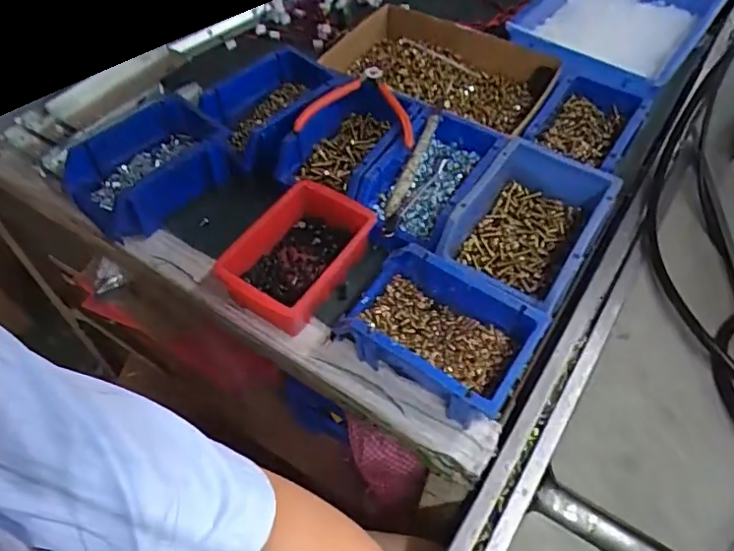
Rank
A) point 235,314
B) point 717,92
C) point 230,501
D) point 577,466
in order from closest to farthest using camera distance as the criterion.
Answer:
1. point 230,501
2. point 577,466
3. point 235,314
4. point 717,92

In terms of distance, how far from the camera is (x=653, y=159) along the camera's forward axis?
0.687 meters

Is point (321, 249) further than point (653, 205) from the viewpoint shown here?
No

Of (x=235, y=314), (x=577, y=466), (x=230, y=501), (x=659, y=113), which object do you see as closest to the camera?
(x=230, y=501)

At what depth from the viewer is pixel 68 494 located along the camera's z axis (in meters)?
0.258

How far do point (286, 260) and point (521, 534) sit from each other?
0.338 m

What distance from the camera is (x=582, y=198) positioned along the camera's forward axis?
23.72 inches

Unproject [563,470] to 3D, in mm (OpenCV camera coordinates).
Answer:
(173, 172, 492)

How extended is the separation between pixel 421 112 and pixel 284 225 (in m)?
0.190

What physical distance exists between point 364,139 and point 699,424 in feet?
1.461

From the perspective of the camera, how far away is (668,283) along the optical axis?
1.911ft

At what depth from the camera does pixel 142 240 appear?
0.596 metres

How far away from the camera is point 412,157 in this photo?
23.63 inches

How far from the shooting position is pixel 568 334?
22.36 inches

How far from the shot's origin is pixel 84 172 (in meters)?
0.604

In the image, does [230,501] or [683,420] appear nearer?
[230,501]

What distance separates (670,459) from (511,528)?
160 mm

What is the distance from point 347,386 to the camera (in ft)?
1.661

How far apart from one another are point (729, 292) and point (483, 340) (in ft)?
0.998

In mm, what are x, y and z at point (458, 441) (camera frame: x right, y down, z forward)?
(78, 143, 480)

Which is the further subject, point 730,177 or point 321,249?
point 730,177

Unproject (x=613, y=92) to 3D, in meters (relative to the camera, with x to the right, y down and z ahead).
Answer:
(0.298, -0.221, 0.675)

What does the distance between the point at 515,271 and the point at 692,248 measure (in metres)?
0.246
